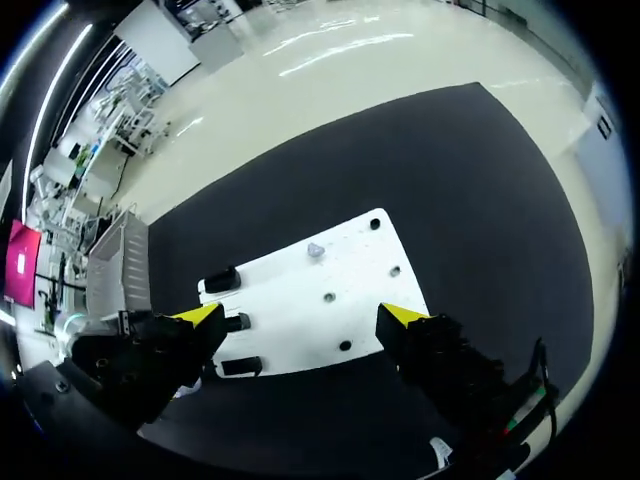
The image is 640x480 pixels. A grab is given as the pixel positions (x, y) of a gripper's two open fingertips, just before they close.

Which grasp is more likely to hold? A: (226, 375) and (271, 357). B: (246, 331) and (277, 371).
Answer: A

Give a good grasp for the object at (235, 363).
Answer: [[242, 350], [251, 379]]

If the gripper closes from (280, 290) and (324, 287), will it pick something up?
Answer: No

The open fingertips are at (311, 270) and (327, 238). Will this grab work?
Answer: Yes

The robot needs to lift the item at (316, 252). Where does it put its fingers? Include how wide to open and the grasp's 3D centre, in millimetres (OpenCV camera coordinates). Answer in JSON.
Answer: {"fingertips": [[313, 268], [326, 241]], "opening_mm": 36, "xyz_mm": [14, 25, 249]}

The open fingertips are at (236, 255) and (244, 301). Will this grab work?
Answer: Yes

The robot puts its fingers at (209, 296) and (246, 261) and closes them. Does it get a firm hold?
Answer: Yes

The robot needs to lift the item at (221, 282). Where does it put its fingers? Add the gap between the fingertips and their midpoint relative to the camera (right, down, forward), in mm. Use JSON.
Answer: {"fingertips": [[225, 266], [231, 298]], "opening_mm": 48, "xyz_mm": [-111, 68, 276]}

